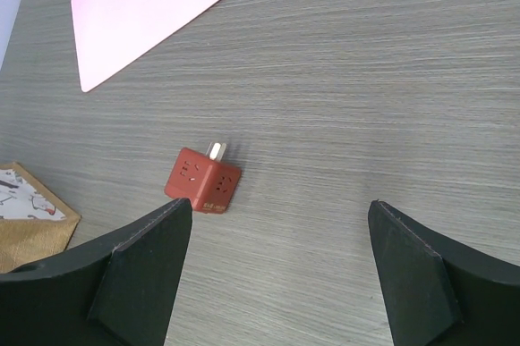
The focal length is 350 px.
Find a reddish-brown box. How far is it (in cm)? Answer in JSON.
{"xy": [199, 178], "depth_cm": 37.1}
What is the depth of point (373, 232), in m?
0.141
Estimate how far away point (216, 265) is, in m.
0.408
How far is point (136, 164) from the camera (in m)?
0.492
